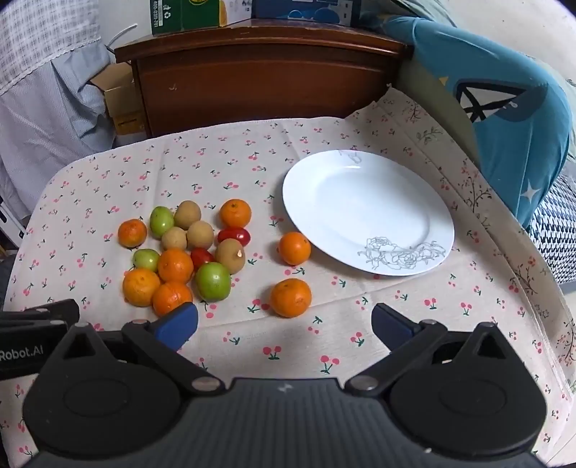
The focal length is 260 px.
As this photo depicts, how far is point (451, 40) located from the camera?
0.751 ft

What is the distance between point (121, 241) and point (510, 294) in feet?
1.408

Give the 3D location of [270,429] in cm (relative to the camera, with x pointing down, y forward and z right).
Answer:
(3.6, 4.3, -0.3)

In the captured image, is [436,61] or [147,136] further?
[147,136]

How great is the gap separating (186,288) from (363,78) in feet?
1.406

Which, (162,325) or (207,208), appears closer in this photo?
(162,325)

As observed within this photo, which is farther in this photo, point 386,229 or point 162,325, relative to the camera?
point 386,229

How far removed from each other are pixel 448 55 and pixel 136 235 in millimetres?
445

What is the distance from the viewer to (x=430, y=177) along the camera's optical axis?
0.320 m

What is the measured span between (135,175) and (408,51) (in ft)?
1.549

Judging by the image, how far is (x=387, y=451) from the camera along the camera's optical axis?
35 millimetres

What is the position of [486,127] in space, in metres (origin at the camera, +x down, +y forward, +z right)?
(-0.127, 0.217, 0.226)

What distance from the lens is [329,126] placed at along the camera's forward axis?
41.5cm

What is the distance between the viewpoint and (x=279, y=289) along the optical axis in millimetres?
208

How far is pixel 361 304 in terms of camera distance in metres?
0.222

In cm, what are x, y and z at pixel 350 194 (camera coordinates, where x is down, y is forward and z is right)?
(-5.7, 31.0, 7.8)

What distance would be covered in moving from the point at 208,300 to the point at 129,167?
0.853 ft

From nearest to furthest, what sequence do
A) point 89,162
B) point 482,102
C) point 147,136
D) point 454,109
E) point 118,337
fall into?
point 118,337
point 482,102
point 454,109
point 89,162
point 147,136

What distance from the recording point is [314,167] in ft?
1.072

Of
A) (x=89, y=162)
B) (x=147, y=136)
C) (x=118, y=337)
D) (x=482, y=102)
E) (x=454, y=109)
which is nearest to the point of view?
(x=118, y=337)

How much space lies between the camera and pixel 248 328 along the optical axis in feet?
0.677

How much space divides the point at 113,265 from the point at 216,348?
142 mm

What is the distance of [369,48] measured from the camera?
0.332m
